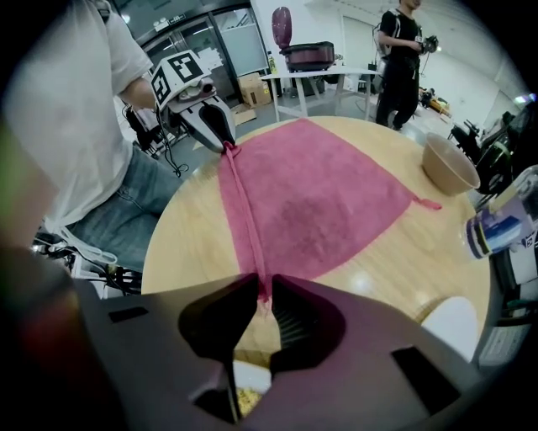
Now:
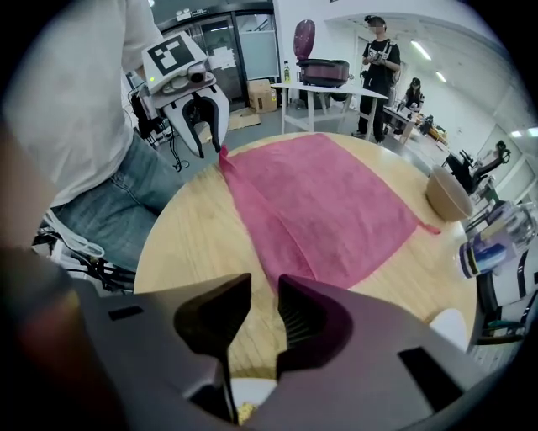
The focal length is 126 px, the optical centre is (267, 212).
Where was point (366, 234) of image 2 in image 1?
[345, 216]
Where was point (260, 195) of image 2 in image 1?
[240, 189]
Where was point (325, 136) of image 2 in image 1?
[308, 120]
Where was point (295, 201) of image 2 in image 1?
[271, 190]
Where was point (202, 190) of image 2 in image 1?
[192, 192]
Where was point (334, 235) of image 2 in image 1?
[308, 219]
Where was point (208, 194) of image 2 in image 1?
[197, 194]
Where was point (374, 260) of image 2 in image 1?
[355, 243]
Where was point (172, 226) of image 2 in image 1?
[170, 227]
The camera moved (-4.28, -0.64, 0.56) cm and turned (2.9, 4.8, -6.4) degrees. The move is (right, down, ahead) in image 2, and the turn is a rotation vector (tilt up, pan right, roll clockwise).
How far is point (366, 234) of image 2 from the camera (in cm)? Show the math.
In image 1: (345, 216)
Lens distortion: too large to triangulate
Depth by eye ≈ 12.6 cm
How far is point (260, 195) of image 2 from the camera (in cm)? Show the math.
In image 1: (240, 189)
Lens distortion: small
With the camera's turn undone = (240, 189) rotated by (-2.9, -4.8, 6.4) degrees = (231, 192)
Parallax in x = 231 − 260 = -29 px
Pixels from centre = 231 − 267 = -36 px
Depth = (focal length × move right − pixels from centre × move ahead) ÷ parallax = (126 × (-4.28) − (-36) × 0.56) ÷ (-29) = (-539.28 − (-20.16)) ÷ (-29) = -519.12 ÷ (-29) = 17.9 cm
